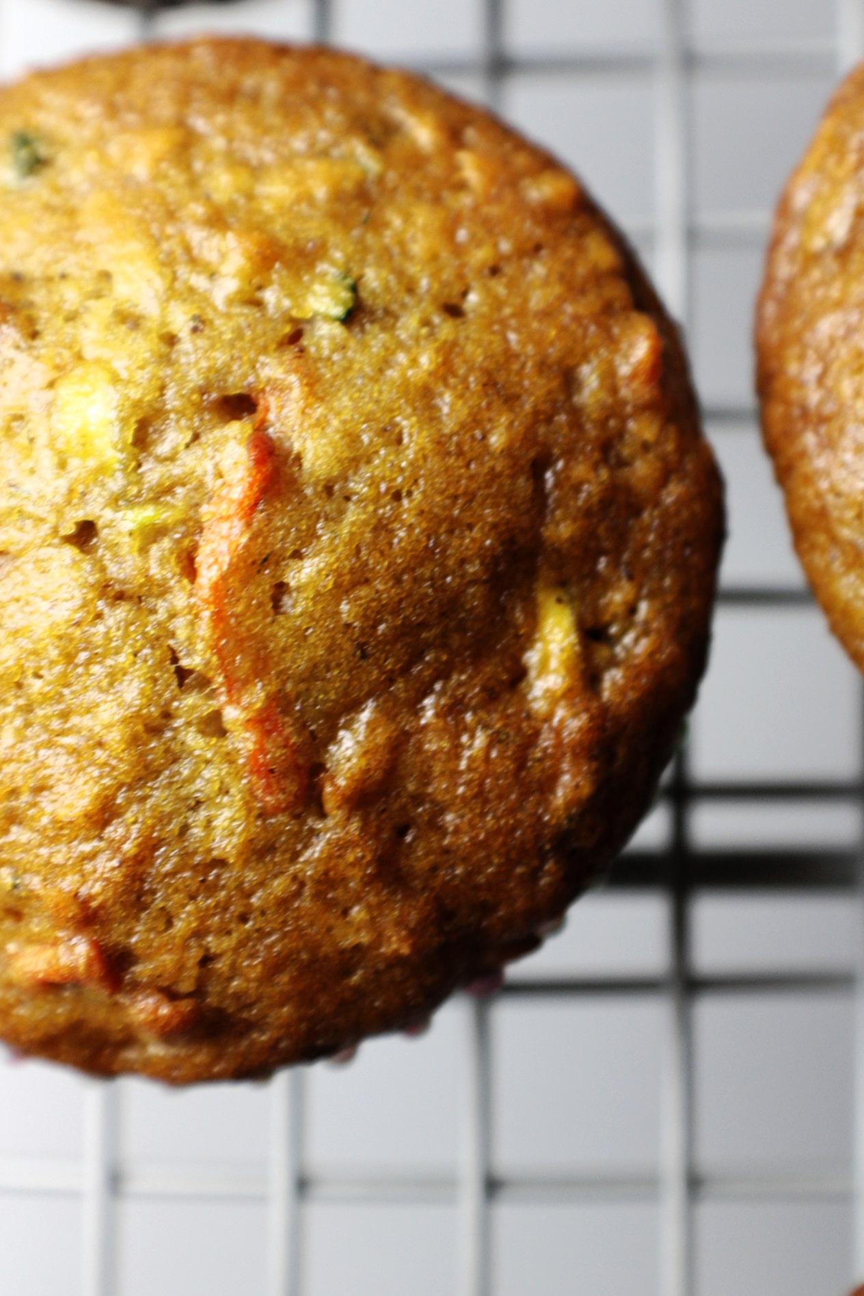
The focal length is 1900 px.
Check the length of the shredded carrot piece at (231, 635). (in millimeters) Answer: 27mm
